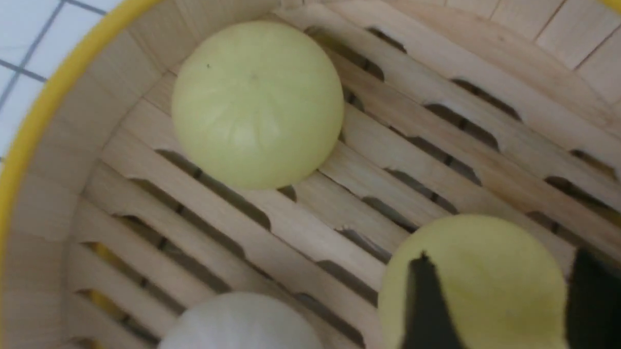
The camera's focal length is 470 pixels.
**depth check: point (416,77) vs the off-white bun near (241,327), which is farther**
Point (416,77)

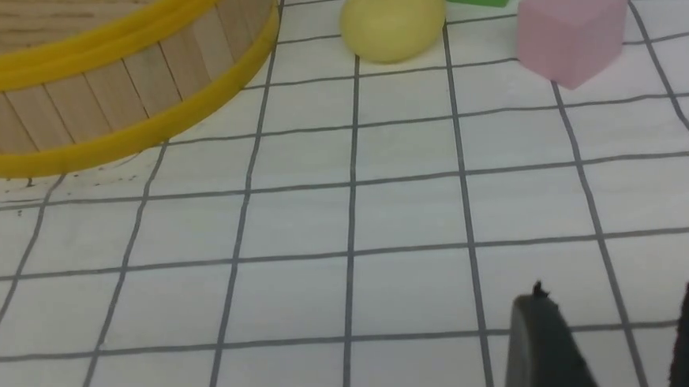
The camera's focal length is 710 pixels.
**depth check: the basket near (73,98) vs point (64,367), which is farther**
The basket near (73,98)

